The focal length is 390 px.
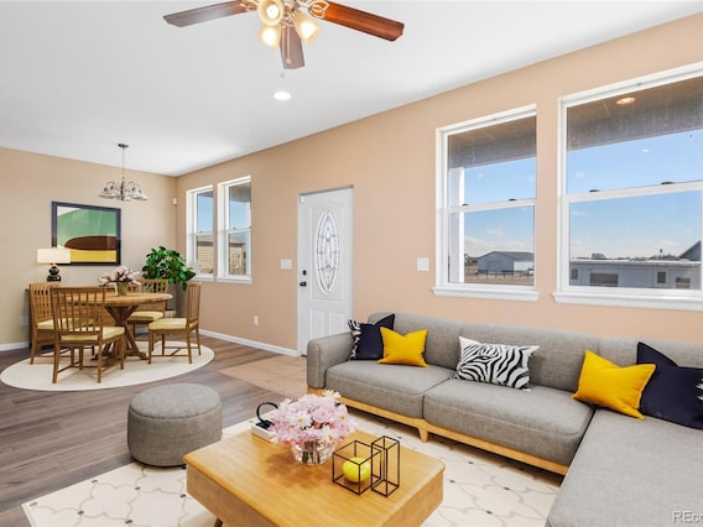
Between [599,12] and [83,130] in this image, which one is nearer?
[599,12]

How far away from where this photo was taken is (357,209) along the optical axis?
14.2ft

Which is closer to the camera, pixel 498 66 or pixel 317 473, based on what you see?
pixel 317 473

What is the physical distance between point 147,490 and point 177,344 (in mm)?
3937

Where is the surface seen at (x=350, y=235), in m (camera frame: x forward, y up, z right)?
(4.45, 0.32, 0.00)

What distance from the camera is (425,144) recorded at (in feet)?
12.3

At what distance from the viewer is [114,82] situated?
345 cm

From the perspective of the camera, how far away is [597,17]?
2499 millimetres

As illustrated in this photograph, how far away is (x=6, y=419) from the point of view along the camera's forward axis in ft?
10.0

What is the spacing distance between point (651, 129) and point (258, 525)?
3.38m

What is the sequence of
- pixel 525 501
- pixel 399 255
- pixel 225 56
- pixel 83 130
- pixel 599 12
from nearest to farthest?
pixel 525 501
pixel 599 12
pixel 225 56
pixel 399 255
pixel 83 130

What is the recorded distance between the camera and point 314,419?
5.20ft

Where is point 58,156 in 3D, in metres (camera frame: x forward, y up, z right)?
(5.81, 1.59, -4.33)

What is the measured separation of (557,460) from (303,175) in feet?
13.1

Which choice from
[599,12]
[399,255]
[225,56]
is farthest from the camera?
[399,255]

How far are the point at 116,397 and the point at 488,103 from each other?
4229mm

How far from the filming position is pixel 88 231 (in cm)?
617

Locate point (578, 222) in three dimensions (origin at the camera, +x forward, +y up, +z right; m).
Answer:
(2.99, 0.32, 1.77)

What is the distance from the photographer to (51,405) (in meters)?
3.36

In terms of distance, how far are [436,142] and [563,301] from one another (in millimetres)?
1800

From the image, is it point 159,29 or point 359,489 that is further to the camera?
point 159,29

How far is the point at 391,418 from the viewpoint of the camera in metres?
2.82

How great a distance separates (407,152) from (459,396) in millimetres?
2401
